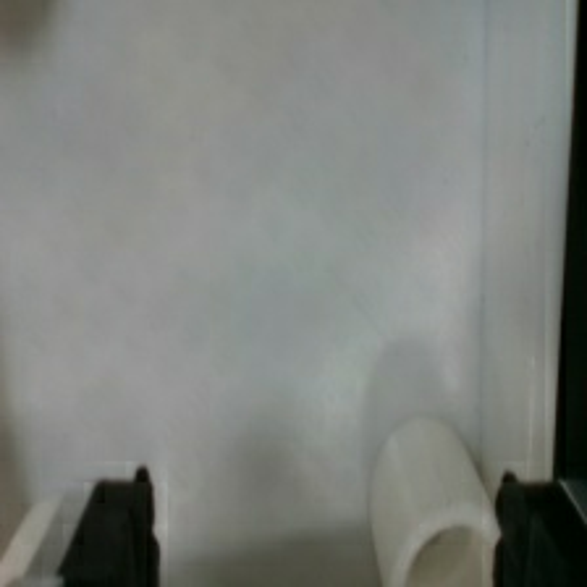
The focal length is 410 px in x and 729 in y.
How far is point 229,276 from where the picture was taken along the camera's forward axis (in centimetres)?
12.4

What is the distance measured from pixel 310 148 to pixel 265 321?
1.28 inches

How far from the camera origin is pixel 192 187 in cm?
12.0

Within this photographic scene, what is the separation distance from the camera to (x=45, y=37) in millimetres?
112

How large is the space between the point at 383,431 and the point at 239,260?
2.21 inches

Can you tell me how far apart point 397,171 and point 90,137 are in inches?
3.44

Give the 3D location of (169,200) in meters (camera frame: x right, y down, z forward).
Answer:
(-0.037, -0.014, 0.120)

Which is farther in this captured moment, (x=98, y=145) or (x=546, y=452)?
(x=546, y=452)

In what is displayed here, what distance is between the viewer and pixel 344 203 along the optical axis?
122 mm

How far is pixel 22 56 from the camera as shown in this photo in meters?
0.112

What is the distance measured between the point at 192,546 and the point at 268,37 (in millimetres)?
95

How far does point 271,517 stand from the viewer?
138 mm

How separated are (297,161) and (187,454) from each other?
0.063 meters

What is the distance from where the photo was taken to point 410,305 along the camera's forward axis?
12.8 centimetres

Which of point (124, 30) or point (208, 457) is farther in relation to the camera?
point (208, 457)

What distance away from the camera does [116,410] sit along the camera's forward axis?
0.422 feet

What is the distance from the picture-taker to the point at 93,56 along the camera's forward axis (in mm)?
113

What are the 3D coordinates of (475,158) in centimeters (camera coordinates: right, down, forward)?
(5.2, -2.1, 12.2)

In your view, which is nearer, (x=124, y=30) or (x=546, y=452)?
(x=124, y=30)

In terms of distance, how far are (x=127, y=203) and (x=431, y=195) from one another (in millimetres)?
89

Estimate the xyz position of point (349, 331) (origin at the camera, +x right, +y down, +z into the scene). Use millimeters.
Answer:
(16, 7, 129)
